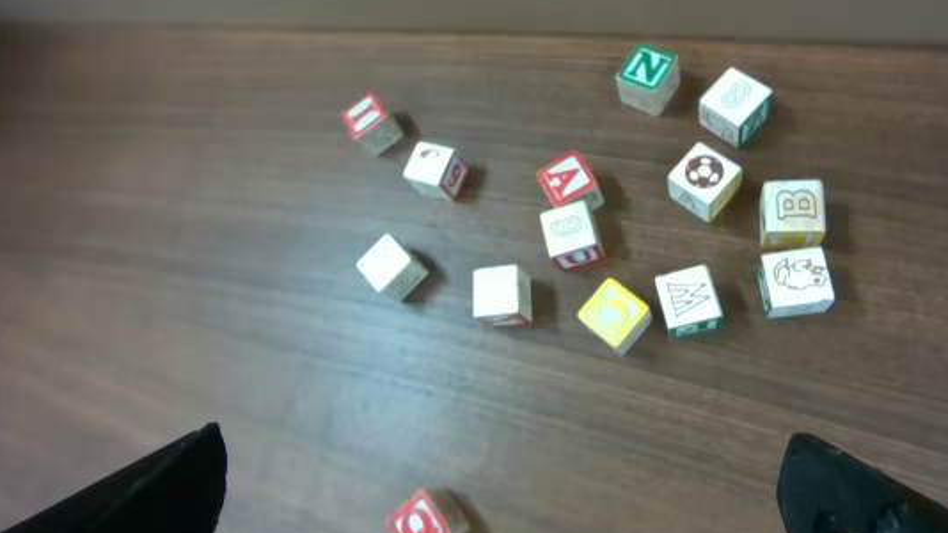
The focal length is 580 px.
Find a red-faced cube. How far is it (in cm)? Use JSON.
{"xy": [565, 178], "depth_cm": 36.1}
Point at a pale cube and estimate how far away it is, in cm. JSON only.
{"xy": [797, 294], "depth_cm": 29.9}
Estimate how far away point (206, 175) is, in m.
0.513
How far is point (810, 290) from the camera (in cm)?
29.8
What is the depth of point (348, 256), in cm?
43.2
